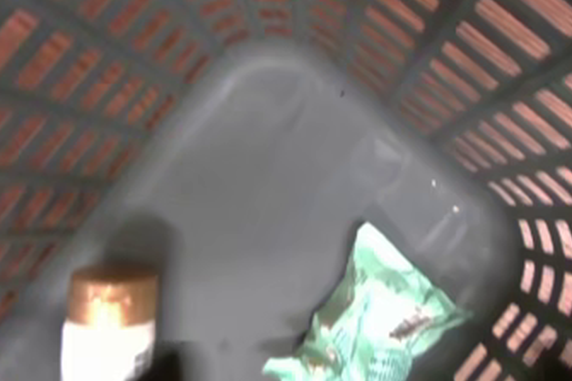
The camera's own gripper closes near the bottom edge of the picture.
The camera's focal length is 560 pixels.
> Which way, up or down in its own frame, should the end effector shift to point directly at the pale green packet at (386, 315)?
down
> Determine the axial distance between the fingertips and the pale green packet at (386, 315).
19.0cm
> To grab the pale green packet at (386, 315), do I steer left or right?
right
